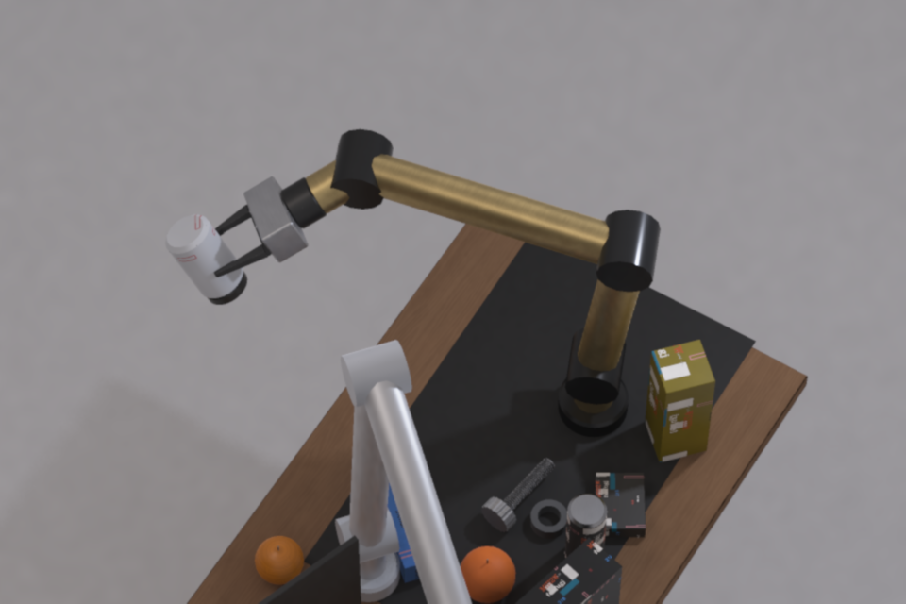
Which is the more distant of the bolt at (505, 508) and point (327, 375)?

Point (327, 375).

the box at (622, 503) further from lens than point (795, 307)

no

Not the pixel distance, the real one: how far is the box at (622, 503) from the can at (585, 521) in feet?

Looks like 0.5ft.

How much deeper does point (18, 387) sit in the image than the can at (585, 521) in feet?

About 4.3ft further away.

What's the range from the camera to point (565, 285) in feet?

Close to 17.6ft.

